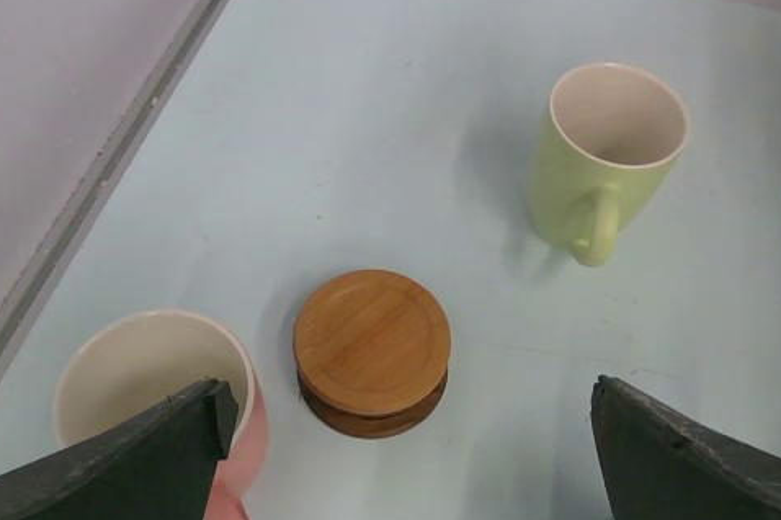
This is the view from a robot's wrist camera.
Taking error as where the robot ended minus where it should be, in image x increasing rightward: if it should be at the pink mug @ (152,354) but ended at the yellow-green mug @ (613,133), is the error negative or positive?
Positive
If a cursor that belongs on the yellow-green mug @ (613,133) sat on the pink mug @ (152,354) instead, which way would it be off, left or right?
Left
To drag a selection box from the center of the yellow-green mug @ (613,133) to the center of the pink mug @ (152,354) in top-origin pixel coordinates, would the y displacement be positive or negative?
Positive
